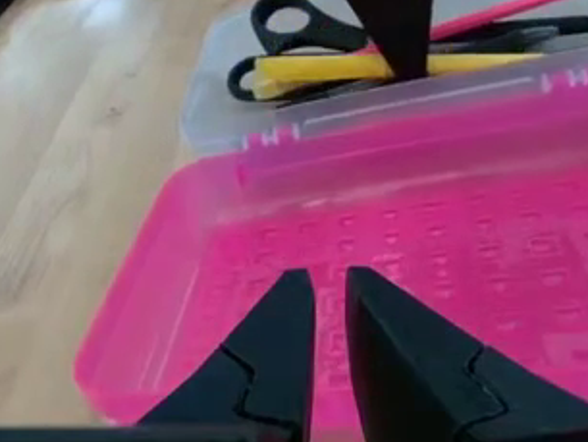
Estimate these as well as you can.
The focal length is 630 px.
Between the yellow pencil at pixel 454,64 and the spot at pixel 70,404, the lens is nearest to the spot at pixel 70,404.
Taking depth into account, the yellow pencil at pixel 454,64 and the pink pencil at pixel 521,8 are 5.8 cm apart.
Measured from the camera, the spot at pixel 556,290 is 21.7 cm away.
